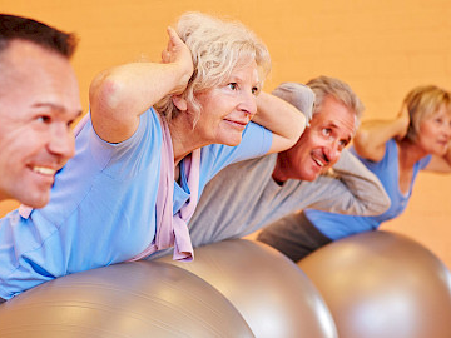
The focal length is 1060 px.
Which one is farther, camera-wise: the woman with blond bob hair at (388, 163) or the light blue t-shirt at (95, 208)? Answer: the woman with blond bob hair
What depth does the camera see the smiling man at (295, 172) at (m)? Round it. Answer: 2.6 meters
